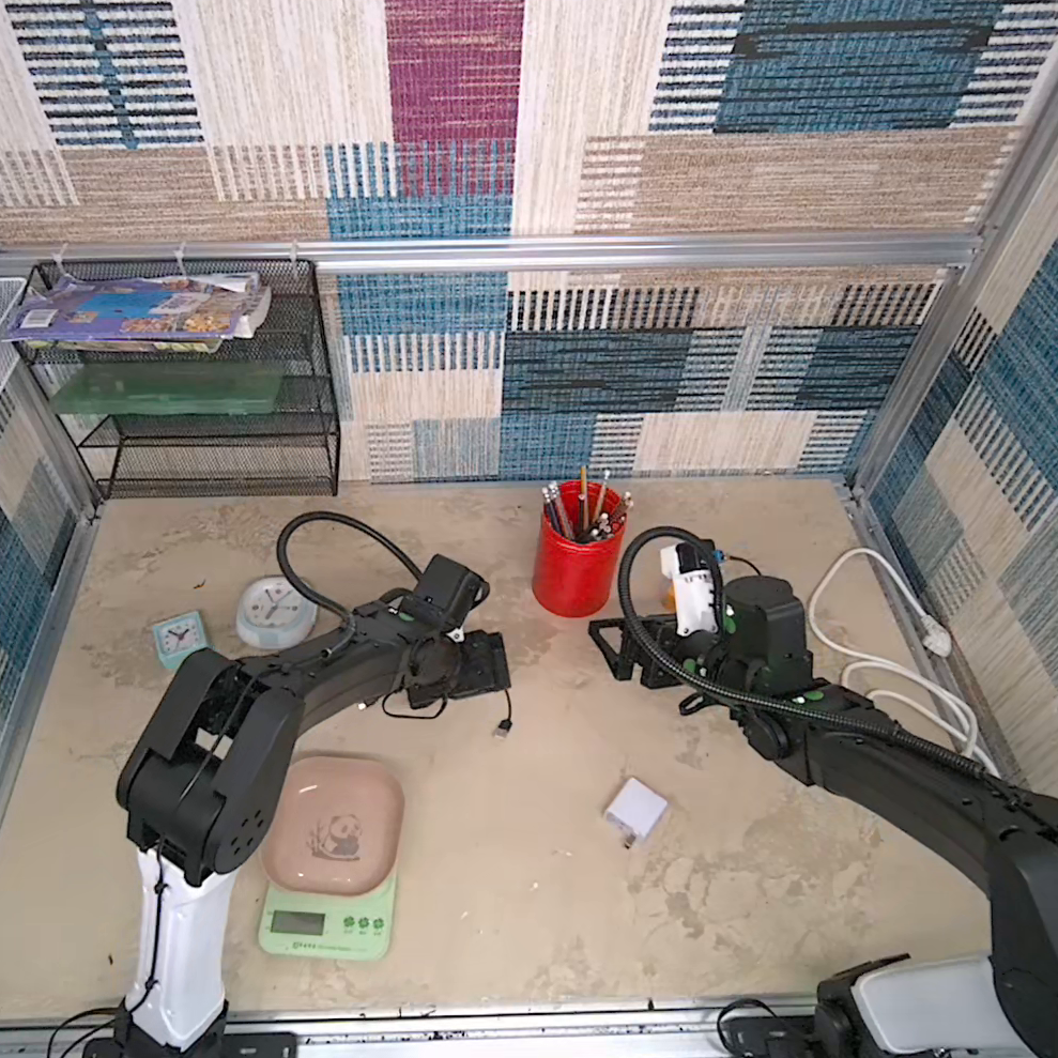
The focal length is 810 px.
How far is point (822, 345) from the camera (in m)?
1.098
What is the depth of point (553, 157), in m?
0.890
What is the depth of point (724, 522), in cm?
120.2
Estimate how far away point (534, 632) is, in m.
1.065
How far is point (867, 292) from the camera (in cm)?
103.4
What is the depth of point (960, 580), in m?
1.054
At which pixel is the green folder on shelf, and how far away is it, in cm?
(92, 387), 101.5 cm
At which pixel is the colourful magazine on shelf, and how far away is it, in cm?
(144, 308), 84.3 cm
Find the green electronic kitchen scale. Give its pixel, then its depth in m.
(365, 921), 0.817 m
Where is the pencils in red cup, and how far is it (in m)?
(583, 519), 1.036 m
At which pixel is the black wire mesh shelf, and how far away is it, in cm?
(258, 409), 96.2 cm
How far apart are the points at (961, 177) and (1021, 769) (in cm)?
68.6
